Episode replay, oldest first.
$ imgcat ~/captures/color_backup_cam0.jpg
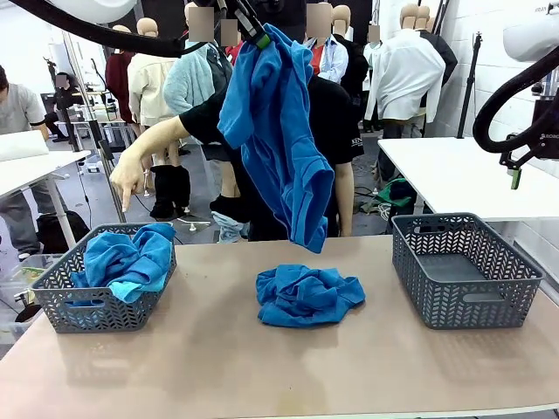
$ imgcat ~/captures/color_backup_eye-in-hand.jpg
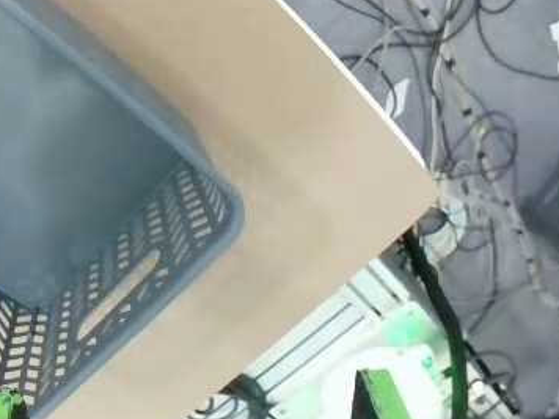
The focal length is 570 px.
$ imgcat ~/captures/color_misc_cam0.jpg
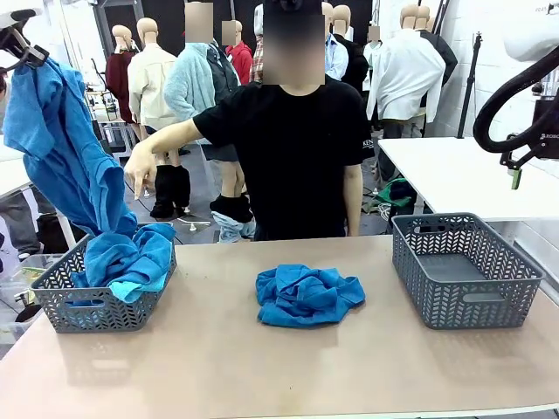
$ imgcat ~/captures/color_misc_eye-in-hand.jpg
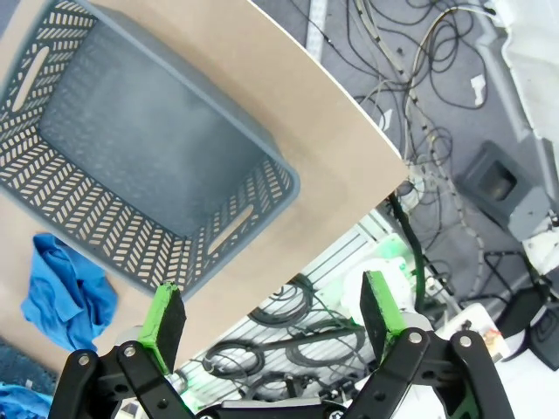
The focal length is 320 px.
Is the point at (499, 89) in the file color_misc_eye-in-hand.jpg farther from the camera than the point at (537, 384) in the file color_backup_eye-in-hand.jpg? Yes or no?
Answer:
no
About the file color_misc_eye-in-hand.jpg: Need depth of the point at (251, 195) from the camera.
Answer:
~0.36 m
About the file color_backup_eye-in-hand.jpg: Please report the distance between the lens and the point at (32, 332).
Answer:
~0.40 m
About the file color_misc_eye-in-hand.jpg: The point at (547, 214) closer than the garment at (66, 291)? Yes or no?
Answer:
no
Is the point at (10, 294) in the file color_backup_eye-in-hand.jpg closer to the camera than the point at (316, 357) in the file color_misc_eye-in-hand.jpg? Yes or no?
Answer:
yes
